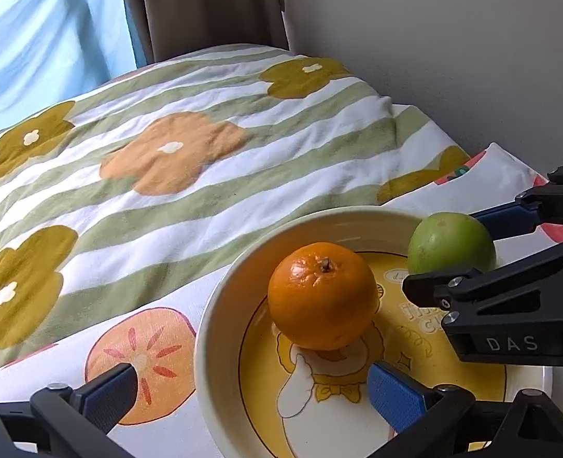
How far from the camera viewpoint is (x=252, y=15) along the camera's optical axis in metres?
1.24

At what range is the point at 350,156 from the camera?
2.147 ft

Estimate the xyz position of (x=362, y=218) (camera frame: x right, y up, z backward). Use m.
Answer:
(0.054, 0.008, -0.257)

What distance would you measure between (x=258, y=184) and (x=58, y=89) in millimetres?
1039

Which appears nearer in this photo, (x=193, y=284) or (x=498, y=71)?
(x=193, y=284)

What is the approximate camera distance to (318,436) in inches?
7.07

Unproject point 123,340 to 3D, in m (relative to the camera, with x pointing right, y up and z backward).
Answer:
(-0.105, -0.073, -0.235)

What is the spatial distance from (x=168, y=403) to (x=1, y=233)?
638 millimetres

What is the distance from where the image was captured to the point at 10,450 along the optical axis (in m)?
0.05

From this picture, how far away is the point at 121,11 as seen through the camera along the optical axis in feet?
3.74

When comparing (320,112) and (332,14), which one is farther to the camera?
(332,14)

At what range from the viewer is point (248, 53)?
1.08 metres

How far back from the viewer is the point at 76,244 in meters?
0.55

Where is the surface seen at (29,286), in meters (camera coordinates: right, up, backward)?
(-0.384, -0.078, -0.497)

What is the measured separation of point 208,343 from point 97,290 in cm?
35.4

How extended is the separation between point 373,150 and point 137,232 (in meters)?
0.42

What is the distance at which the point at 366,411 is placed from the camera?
0.616 ft

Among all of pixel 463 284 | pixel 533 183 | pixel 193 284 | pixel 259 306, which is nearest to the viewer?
pixel 463 284

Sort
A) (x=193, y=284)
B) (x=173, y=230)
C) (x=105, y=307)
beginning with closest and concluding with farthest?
(x=193, y=284) → (x=105, y=307) → (x=173, y=230)

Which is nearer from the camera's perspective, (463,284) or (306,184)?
(463,284)

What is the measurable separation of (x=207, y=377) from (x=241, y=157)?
1.803ft

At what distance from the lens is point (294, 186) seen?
2.006ft

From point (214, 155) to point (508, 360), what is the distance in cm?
64.8
